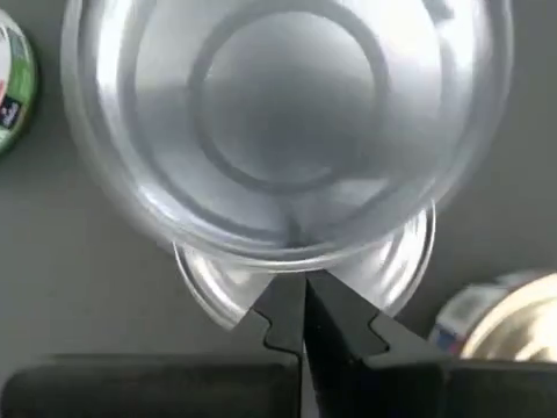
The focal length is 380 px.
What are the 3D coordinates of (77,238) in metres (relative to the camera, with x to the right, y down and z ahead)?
(-0.091, 0.013, 0.166)

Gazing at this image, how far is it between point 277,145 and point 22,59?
0.136 metres

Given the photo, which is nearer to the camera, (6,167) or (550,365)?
(550,365)

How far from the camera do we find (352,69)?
111mm

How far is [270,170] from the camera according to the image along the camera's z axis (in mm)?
109

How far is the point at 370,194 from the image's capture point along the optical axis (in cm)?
10.9

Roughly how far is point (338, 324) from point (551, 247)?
4.75 inches

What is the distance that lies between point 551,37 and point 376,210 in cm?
11.8

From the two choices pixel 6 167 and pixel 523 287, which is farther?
pixel 6 167

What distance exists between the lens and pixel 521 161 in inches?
5.94

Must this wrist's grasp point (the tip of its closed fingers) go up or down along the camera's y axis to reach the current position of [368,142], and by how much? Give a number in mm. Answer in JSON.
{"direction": "up", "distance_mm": 39}

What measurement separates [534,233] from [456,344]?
70 millimetres

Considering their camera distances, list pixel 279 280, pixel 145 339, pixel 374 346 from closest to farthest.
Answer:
pixel 374 346, pixel 279 280, pixel 145 339

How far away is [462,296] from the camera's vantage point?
139mm

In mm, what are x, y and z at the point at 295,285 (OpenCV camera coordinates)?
(4, 18, 87)

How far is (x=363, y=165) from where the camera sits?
11.0 centimetres

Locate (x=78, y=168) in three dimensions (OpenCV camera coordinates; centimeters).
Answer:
(-9.2, -1.8, 17.0)

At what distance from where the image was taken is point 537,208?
5.84 inches

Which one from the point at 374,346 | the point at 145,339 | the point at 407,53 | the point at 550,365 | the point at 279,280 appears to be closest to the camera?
the point at 550,365

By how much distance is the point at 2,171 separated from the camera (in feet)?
0.571

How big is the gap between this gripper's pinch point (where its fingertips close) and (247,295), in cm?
2.1

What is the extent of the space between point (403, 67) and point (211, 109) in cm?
5.7

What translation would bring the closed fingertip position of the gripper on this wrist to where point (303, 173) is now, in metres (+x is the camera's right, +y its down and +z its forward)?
(0.000, -0.030, 0.000)

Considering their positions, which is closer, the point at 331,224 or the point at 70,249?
the point at 331,224

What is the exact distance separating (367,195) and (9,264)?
16.3 cm

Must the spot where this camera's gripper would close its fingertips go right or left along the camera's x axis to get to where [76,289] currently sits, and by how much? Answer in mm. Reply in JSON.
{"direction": "left", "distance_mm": 97}

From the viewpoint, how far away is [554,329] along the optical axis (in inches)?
4.04
